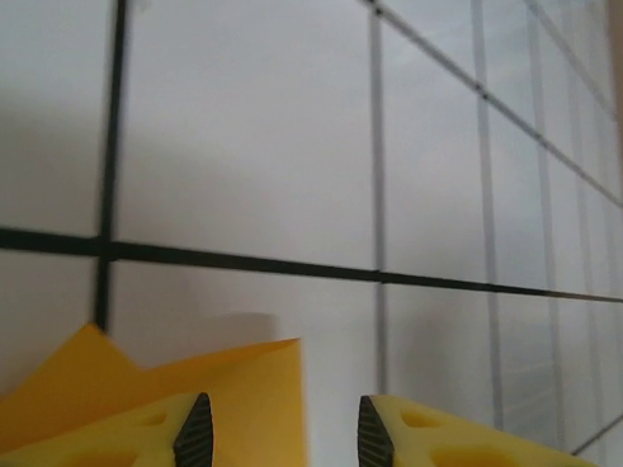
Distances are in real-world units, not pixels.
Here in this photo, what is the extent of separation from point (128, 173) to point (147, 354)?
0.038 meters

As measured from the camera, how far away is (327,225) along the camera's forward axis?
0.499ft

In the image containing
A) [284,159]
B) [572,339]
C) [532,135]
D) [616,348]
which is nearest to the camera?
[284,159]

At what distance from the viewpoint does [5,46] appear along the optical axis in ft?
0.279

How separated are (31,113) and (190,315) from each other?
0.171 feet

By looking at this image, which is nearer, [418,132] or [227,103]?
[227,103]

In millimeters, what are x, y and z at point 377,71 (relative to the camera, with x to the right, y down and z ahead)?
(24, -59, 184)

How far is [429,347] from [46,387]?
0.144m

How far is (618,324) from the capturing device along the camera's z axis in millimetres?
475

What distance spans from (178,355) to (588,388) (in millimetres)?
356

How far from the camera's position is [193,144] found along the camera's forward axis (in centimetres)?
11.6

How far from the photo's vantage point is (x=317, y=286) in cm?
14.6

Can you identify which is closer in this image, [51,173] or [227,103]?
[51,173]

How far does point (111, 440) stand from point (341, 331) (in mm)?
91

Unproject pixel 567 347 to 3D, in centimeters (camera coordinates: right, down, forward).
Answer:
(16.8, 7.5, 34.0)

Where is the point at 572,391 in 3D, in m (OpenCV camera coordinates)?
(0.172, 0.104, 0.339)

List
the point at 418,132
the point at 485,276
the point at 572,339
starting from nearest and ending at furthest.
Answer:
the point at 418,132
the point at 485,276
the point at 572,339

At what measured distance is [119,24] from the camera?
0.339 feet

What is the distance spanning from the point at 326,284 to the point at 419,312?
5.7 centimetres

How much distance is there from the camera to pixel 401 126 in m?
0.194

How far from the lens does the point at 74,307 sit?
0.090 metres

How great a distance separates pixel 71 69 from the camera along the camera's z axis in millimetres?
94

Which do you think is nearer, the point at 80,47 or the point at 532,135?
the point at 80,47
